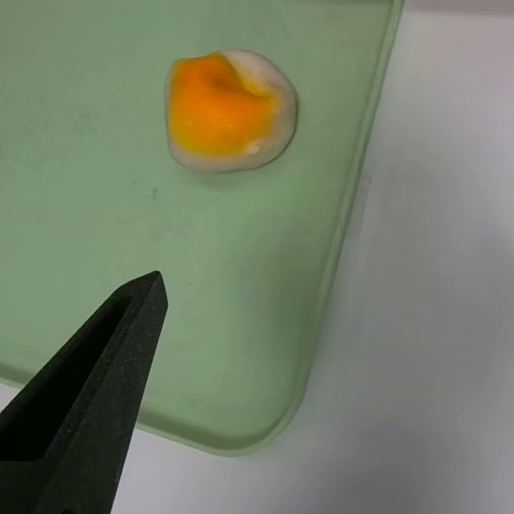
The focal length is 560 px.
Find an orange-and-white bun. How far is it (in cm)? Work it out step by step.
Location: (228, 89)
Edges: (166, 110), (296, 110)
Span in the image = 296 - 166 = 130 px
Actual span ~ 5.8 cm
Distance = focal length * actual span / span in the image = 560 * 5.8 / 130 = 25.0 cm
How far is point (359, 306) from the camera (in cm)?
25.4
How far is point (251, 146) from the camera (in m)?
0.250
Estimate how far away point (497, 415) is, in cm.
23.1
